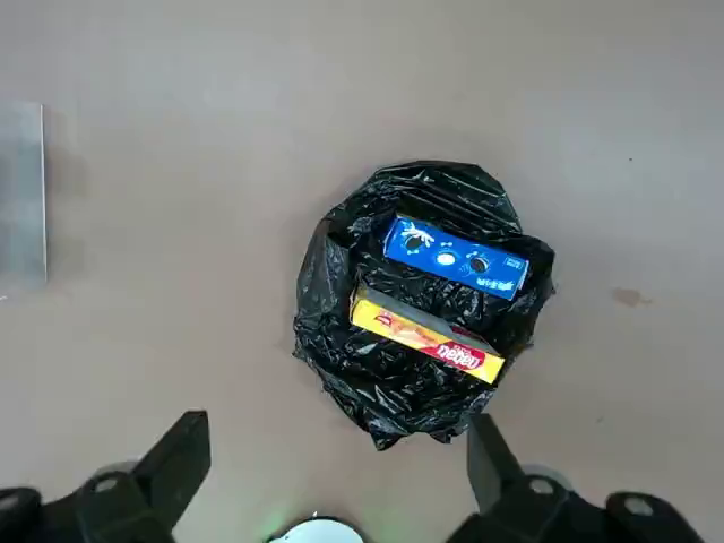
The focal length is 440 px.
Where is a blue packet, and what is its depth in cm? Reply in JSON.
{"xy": [415, 243], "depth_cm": 53.0}
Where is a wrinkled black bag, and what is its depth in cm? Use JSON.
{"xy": [396, 390], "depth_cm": 62.0}
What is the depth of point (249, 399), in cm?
65.0
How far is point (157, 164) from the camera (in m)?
0.555
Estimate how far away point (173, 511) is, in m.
0.117
